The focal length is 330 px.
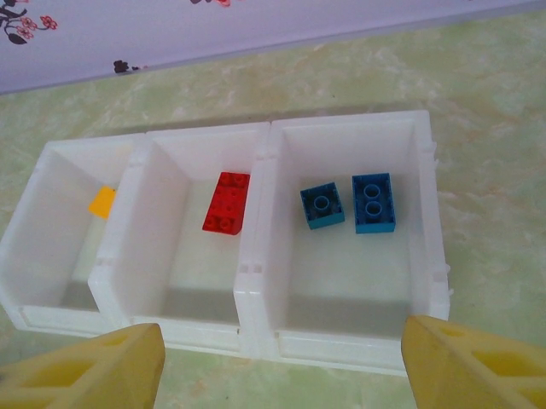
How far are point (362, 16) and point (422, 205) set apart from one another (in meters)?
0.303

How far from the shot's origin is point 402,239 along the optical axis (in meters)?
0.283

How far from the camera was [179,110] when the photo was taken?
16.75 inches

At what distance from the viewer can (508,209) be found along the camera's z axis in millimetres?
274

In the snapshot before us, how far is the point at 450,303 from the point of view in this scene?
0.839ft

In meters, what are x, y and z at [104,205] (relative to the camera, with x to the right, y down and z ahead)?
(-0.178, 0.001, 0.344)

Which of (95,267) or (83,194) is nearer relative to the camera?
(95,267)

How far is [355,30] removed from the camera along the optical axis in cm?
41.9

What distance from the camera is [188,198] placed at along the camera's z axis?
357mm

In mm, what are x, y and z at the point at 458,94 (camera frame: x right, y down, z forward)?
(185, -112, 333)

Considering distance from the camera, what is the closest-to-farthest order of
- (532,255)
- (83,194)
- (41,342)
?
(532,255)
(41,342)
(83,194)

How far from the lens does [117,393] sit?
6.9 centimetres

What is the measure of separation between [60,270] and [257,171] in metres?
0.248

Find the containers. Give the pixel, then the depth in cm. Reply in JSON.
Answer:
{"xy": [256, 281], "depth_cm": 22.1}

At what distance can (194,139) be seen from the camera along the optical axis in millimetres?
293

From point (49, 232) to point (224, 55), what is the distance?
312 mm

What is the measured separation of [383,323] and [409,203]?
0.098 metres

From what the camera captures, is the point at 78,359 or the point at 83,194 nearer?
the point at 78,359
